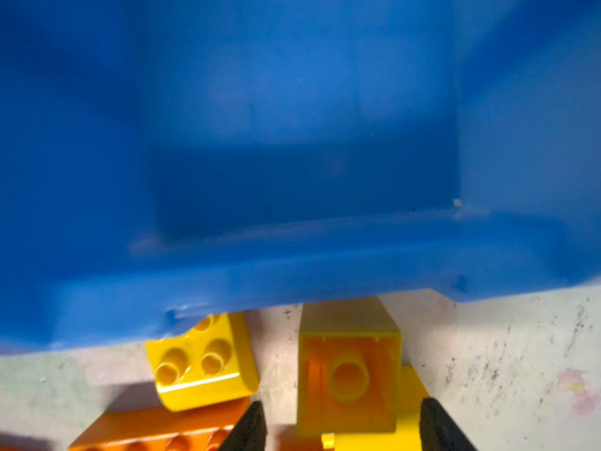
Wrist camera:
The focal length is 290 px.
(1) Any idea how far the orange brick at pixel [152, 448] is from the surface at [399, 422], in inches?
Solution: Approx. 3.9 inches.
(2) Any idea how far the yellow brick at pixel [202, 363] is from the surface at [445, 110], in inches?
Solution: Approx. 5.3 inches.
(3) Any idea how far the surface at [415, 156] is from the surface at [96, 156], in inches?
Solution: Approx. 4.5 inches.
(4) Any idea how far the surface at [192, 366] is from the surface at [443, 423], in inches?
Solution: Approx. 3.6 inches.
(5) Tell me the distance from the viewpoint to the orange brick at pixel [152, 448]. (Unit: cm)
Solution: Approx. 11.9 centimetres.
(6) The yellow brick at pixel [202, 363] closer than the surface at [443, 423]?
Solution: No.
